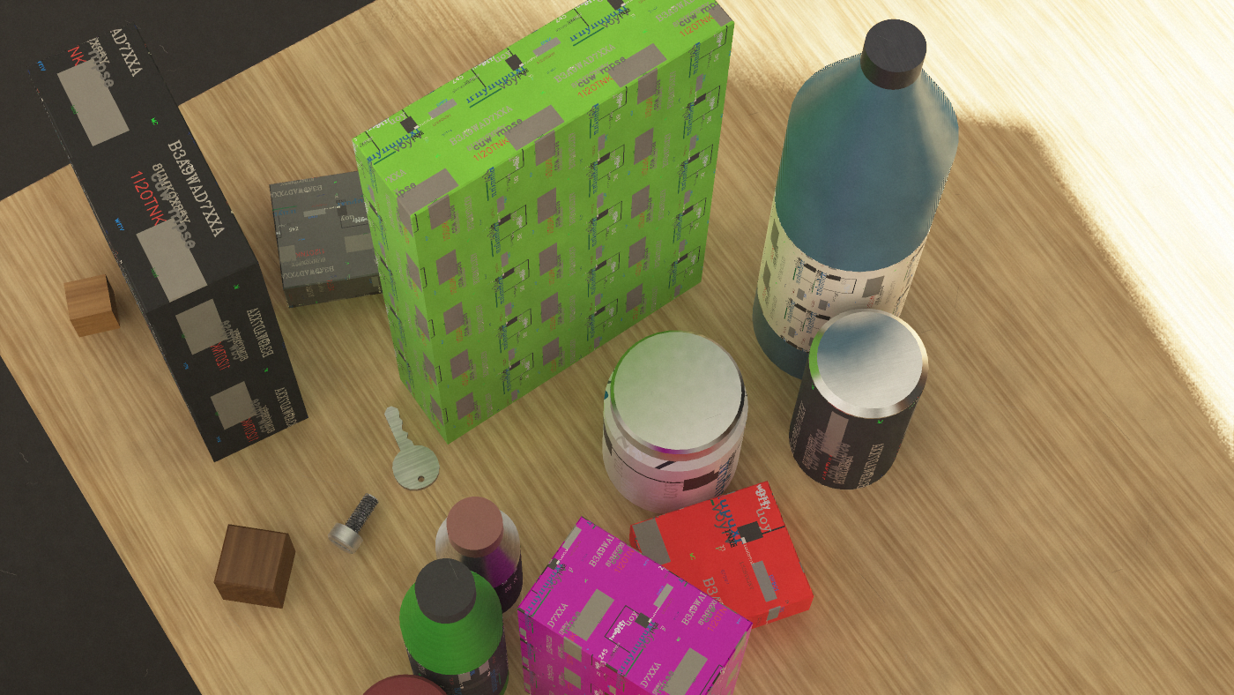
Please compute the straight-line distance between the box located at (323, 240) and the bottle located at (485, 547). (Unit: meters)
roughly 0.265 m
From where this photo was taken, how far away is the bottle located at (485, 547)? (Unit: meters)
roughly 1.064 m
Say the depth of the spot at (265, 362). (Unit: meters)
roughly 1.123 m
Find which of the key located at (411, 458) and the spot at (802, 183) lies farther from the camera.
the key located at (411, 458)
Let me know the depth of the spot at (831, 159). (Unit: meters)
roughly 1.012 m
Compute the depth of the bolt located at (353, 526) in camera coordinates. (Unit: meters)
roughly 1.174 m
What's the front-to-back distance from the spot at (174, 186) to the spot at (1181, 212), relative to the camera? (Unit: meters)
roughly 0.245 m
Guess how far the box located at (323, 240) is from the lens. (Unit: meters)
roughly 1.233 m
